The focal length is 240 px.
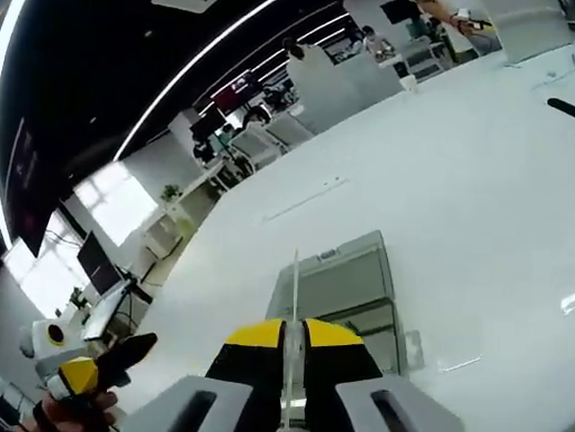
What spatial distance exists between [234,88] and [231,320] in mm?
3007

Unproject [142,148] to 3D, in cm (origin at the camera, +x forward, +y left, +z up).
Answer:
(514.2, 377.9, 177.0)

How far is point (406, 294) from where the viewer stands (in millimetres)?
233

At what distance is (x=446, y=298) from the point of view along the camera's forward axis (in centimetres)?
19.3

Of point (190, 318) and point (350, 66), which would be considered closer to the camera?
point (190, 318)

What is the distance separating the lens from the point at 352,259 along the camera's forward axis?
0.304 metres

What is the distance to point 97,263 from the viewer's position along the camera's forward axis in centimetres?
71.5

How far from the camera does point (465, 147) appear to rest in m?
0.342

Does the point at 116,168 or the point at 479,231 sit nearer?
the point at 479,231

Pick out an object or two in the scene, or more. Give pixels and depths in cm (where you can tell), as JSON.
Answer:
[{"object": "thin clear divider", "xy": [295, 288]}, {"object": "white table", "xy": [489, 200]}, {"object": "fixture", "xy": [350, 277], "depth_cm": 27.9}]

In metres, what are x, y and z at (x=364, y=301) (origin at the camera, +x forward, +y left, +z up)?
(0.232, -0.082, -0.091)

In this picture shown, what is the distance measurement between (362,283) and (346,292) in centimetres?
2.1

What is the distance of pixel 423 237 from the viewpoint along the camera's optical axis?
0.277 meters

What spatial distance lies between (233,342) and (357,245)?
0.847ft

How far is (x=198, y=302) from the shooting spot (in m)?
0.519

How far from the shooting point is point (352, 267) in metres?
0.292

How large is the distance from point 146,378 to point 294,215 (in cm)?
54.5

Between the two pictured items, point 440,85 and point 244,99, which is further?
point 244,99
